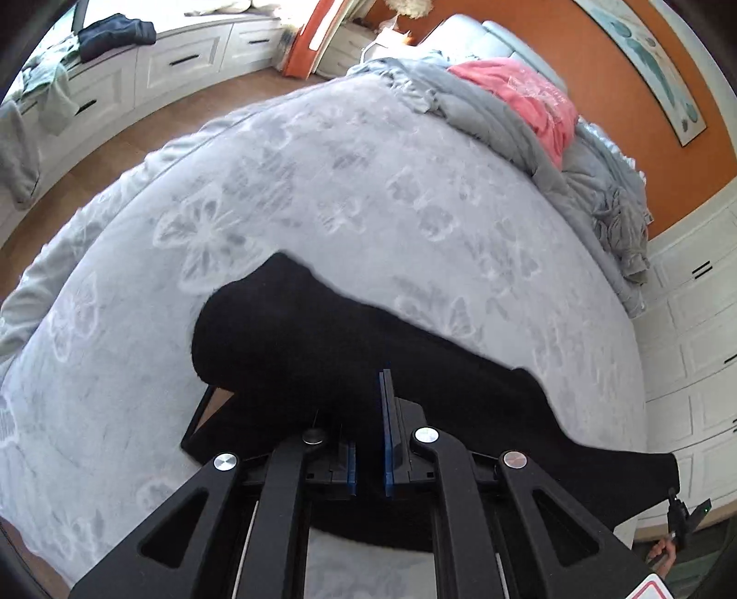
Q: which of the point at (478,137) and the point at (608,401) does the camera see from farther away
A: the point at (478,137)
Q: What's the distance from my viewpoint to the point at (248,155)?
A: 28.3 centimeters
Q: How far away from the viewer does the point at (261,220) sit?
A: 26.0 centimeters
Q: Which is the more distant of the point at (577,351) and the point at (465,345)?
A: the point at (577,351)
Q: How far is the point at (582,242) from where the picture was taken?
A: 93.2 centimeters
